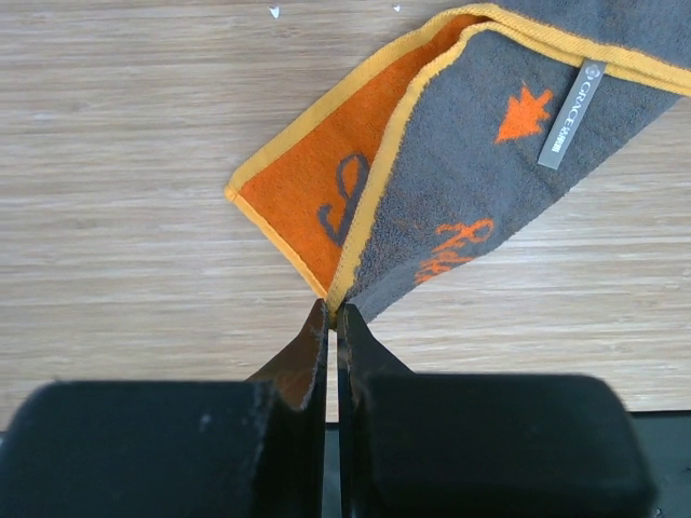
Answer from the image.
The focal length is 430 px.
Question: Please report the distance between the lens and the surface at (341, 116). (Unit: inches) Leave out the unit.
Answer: 9.6

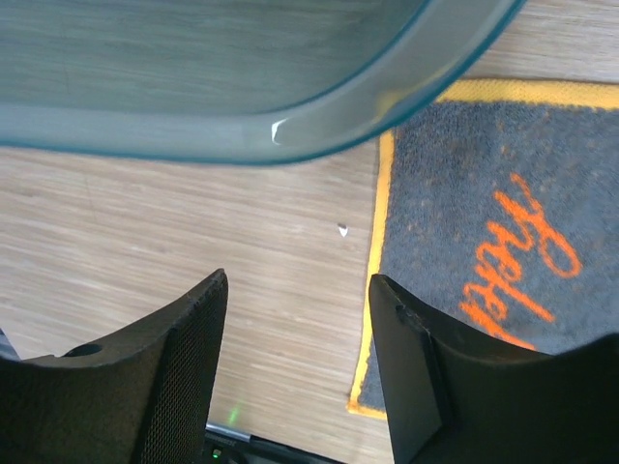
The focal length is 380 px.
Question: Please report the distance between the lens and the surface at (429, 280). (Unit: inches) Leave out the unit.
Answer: 8.4

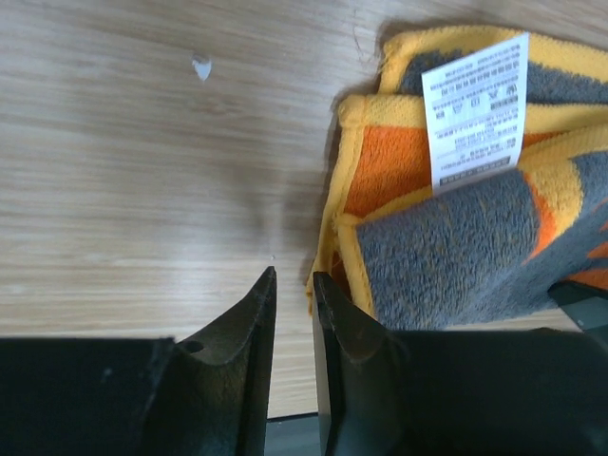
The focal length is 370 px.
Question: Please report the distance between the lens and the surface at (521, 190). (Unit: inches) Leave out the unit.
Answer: 5.0

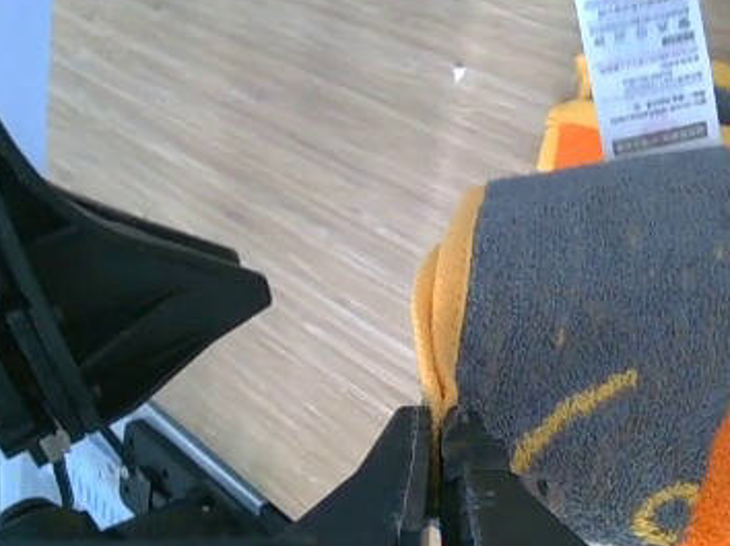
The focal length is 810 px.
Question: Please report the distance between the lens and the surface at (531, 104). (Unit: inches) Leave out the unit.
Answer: 12.5

